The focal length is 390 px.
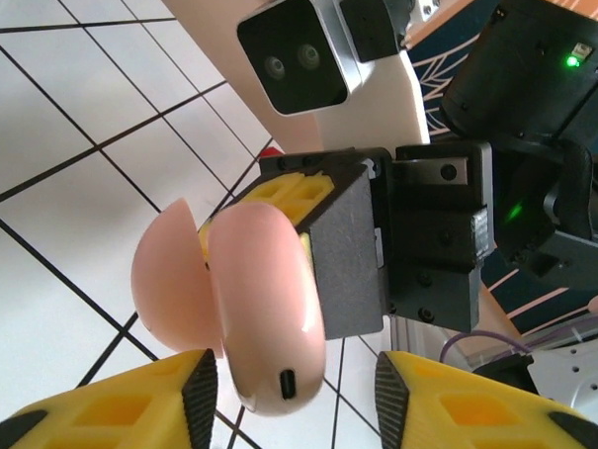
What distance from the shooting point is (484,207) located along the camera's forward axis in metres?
0.138

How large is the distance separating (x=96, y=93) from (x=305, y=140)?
34.9 cm

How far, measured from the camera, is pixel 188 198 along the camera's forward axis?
34.2 centimetres

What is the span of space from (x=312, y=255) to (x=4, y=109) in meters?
0.243

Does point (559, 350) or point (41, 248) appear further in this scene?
point (559, 350)

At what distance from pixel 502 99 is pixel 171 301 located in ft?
0.548

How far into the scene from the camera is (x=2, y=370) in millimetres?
173

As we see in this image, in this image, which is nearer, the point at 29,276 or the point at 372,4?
the point at 372,4

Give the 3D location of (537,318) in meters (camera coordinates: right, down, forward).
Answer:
(0.411, 0.163, 0.676)

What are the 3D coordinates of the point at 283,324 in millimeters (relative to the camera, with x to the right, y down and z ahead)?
(-3, 19, 75)

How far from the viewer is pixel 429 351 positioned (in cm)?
62.1

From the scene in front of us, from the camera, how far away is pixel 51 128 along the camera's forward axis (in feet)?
0.860

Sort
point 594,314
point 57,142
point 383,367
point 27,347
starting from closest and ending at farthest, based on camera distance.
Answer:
point 383,367
point 27,347
point 57,142
point 594,314

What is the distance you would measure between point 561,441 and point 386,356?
3.6 cm

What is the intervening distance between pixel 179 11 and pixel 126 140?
342 mm

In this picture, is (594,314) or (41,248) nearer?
(41,248)

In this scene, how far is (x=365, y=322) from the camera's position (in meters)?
0.134

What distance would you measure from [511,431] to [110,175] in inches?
11.32

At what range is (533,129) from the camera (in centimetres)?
17.8

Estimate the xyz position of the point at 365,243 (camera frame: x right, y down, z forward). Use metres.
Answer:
(0.022, 0.006, 0.131)

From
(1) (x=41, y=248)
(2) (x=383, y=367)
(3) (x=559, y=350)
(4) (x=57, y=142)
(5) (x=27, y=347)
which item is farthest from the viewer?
(3) (x=559, y=350)

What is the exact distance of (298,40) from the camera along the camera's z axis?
0.139 meters

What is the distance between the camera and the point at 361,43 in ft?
0.459
